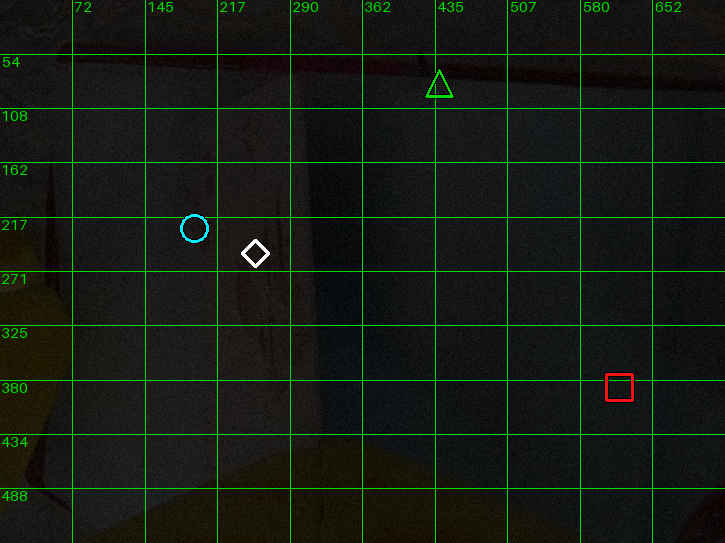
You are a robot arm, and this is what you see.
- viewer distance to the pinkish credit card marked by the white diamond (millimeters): 112
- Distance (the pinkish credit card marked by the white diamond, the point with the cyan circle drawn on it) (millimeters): 23
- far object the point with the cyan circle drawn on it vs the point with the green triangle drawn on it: point with the cyan circle drawn on it
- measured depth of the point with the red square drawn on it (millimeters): 96
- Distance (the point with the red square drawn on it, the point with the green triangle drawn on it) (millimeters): 45
